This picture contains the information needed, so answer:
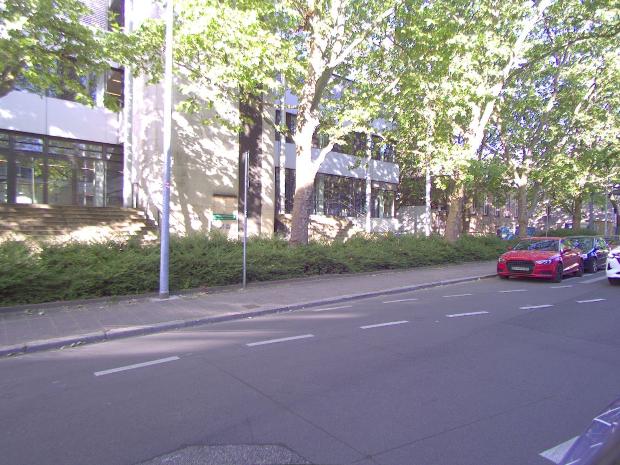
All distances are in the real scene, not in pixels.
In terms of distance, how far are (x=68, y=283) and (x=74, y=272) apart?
0.22 meters

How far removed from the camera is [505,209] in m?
56.2

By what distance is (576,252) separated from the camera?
13500 millimetres

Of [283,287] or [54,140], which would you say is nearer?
[283,287]

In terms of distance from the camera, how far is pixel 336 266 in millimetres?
11705

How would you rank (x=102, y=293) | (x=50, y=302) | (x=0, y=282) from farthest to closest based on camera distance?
(x=102, y=293)
(x=50, y=302)
(x=0, y=282)

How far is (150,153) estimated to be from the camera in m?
16.2

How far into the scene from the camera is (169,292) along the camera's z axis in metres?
7.95

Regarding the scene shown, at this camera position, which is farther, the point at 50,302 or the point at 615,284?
the point at 615,284

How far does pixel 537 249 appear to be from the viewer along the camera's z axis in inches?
503

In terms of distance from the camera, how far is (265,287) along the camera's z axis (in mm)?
9280

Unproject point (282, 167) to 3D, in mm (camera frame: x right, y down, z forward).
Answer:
(-1551, -3496, 21371)

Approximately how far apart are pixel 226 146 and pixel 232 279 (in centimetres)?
1023

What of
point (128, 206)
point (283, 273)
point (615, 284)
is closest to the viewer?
point (283, 273)

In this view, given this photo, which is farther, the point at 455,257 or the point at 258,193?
the point at 258,193

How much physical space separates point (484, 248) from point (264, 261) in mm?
12099

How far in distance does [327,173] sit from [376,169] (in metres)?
5.38

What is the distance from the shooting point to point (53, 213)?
13520 millimetres

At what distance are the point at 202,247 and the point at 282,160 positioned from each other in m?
12.3

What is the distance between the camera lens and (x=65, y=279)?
23.4 ft

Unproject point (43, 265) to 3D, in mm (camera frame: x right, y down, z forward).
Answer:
(-5051, 603, 7145)

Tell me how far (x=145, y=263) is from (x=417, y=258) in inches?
382

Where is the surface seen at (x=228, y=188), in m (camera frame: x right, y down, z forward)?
(-3.87, -2.02, 18.03)
